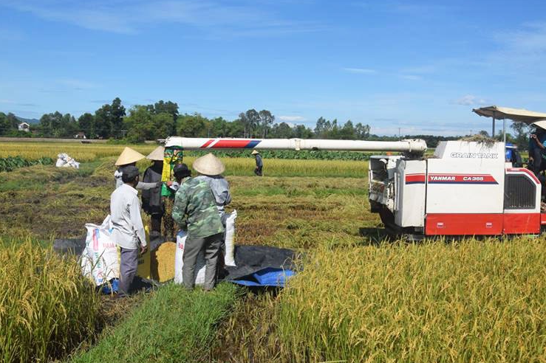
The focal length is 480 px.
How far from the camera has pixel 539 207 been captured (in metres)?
7.11

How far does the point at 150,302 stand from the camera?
5.19 meters

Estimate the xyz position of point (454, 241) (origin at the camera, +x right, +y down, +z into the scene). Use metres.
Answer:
(2.45, 0.82, 6.42)

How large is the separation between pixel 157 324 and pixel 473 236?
4564 millimetres

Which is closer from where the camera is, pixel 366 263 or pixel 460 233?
pixel 366 263

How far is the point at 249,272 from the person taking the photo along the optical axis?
20.5ft

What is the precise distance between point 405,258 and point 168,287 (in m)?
2.80

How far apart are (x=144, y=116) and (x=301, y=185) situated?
4859cm

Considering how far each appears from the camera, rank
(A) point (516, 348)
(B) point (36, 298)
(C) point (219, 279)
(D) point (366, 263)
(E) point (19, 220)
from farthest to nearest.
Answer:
(E) point (19, 220) > (C) point (219, 279) > (D) point (366, 263) > (B) point (36, 298) > (A) point (516, 348)

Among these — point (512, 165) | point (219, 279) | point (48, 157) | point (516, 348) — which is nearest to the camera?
point (516, 348)

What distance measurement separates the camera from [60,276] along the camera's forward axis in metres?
4.65

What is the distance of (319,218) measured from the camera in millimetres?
12350

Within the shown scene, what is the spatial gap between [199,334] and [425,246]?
10.1 feet

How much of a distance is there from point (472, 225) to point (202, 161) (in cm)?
400

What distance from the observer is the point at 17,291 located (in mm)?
4248

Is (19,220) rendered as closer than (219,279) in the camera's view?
No

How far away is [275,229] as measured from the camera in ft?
35.5

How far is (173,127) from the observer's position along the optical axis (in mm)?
63007

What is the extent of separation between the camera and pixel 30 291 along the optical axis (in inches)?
162

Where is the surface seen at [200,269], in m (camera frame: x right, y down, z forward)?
(-0.90, 1.10, 6.12)

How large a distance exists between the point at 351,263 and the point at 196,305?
1673 mm

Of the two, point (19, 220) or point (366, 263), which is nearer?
point (366, 263)

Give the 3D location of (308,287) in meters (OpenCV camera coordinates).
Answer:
(0.34, 1.00, 4.55)
